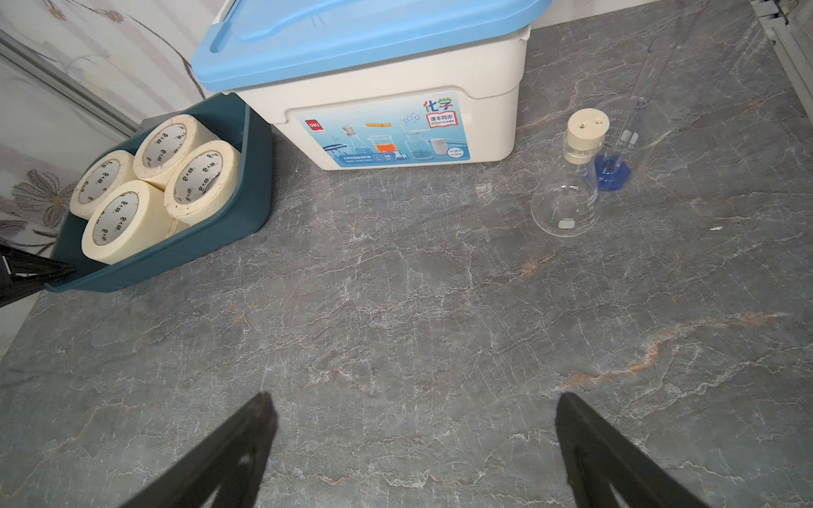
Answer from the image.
### How far is it from the fingertips to the light-blue handled lid? Report lengths in inches.
11.9

